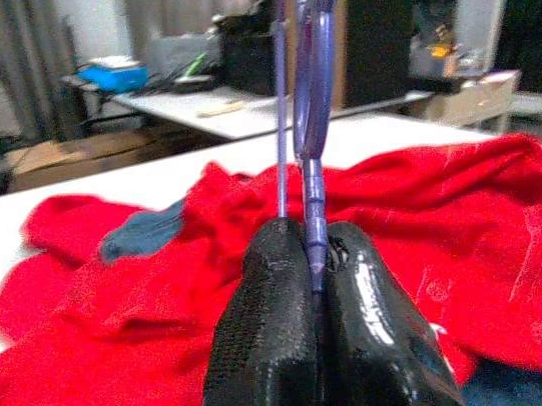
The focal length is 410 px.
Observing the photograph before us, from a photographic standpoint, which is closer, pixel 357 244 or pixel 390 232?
pixel 357 244

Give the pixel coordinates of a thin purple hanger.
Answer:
[307, 117]

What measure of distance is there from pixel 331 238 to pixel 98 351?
0.611ft

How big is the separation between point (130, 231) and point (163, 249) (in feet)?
0.269

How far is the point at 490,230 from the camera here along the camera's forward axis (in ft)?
0.733

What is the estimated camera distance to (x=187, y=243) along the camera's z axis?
288 mm

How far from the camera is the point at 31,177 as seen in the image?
120.5 cm

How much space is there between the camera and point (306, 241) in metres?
0.080

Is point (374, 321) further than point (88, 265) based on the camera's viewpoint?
No

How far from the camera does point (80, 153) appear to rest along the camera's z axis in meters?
1.343

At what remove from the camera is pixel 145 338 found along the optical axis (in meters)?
0.207

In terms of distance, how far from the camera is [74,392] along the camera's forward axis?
0.183 m

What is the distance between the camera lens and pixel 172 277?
24.3cm

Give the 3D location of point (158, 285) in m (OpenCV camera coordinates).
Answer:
(-0.065, 0.048, 0.236)

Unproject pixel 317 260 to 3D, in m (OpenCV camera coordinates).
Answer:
(0.009, 0.011, 0.075)

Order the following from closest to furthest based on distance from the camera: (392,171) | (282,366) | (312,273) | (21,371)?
1. (282,366)
2. (312,273)
3. (21,371)
4. (392,171)

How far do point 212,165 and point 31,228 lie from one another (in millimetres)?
203

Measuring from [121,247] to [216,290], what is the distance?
0.439 ft
